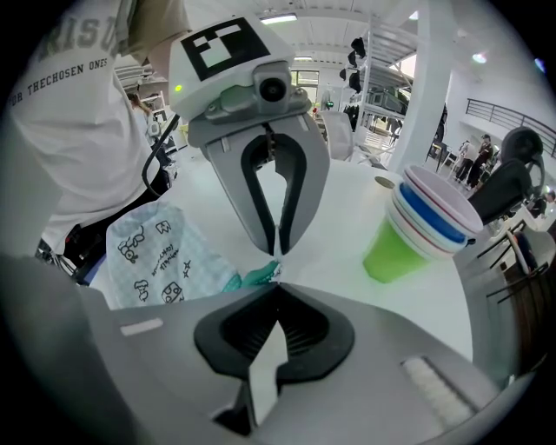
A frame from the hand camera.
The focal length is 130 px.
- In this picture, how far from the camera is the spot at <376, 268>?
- Maybe 10.9 centimeters.
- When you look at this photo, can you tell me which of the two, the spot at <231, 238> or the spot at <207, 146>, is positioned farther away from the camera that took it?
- Looks like the spot at <231, 238>.
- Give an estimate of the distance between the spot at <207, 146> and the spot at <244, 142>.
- My estimate is 3.4 centimeters.
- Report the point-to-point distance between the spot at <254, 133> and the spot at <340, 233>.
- ~15.1 centimeters
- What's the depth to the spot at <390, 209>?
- Roughly 8.2 centimeters.
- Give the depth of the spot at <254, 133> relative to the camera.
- The camera is 10.1 centimeters from the spot at <254, 133>.
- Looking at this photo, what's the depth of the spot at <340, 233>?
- I'd say 16.3 centimeters.
